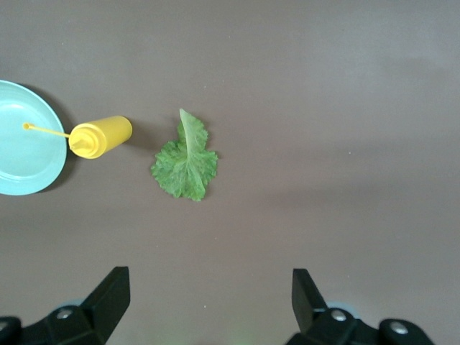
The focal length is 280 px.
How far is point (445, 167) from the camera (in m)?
0.560
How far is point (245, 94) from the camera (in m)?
0.500
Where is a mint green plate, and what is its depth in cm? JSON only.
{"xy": [32, 154], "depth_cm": 50.1}
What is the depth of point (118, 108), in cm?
49.4
